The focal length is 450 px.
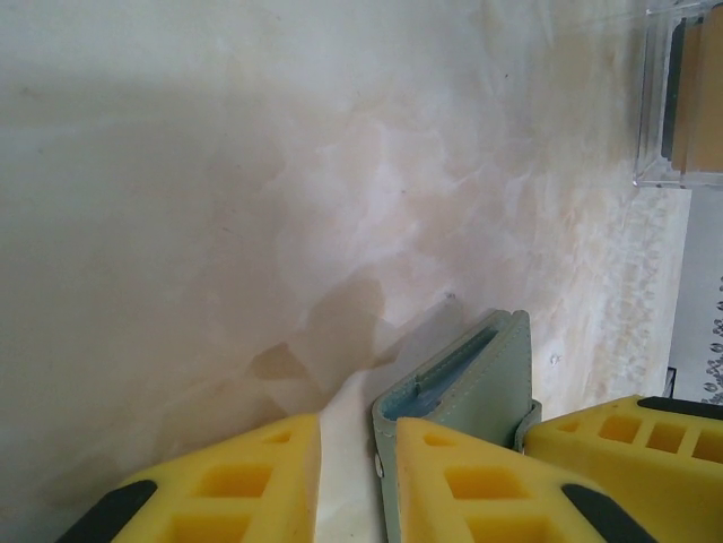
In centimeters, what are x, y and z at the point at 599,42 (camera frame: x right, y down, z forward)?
(11.5, -10.9, 20.6)

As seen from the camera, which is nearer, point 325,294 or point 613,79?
point 325,294

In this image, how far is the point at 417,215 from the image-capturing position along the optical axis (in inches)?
4.65

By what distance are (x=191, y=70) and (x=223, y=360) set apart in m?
0.05

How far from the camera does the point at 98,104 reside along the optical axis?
6.0 centimetres

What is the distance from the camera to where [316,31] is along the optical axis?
0.280 feet

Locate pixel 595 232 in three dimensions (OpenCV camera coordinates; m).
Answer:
(0.133, -0.023, 0.242)

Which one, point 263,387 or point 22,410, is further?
point 263,387

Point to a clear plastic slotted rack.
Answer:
[646,126]

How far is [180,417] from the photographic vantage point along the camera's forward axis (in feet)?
0.25

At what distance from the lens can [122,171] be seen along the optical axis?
0.208ft

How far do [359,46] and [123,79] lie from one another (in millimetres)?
51

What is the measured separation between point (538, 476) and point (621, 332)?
31.3 centimetres

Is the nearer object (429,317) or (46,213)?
(46,213)

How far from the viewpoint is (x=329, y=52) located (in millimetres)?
89

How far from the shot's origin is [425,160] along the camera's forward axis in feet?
0.38

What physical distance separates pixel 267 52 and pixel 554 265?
165 mm

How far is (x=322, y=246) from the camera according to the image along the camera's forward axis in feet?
0.31
